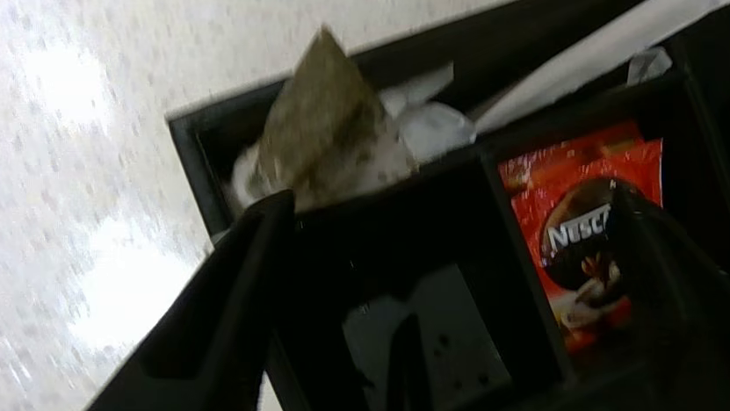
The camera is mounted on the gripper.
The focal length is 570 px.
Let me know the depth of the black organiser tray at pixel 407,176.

About 165 mm.

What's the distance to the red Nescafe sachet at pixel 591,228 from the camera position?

Somewhere near 199 mm.

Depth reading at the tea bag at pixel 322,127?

About 150 mm from the camera.

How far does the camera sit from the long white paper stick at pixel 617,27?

The depth is 183 mm.

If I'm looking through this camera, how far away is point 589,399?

I'd say 166 mm.

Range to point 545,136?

Close to 183 mm.

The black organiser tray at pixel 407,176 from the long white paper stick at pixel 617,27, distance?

The distance is about 89 mm.

